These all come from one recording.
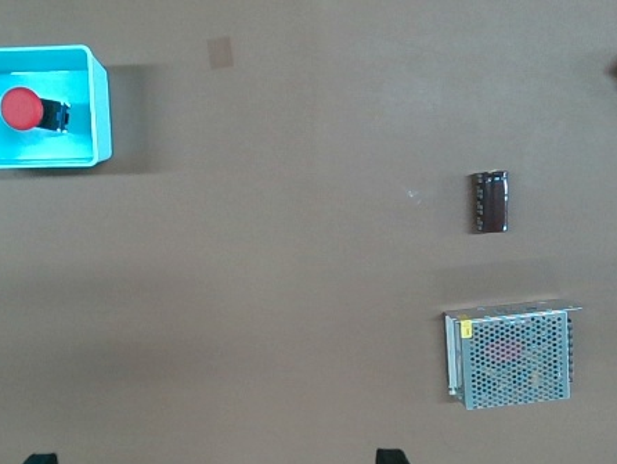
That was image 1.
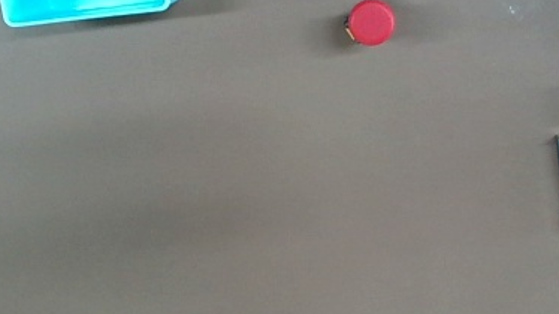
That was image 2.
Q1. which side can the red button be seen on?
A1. right

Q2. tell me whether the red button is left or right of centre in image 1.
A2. left

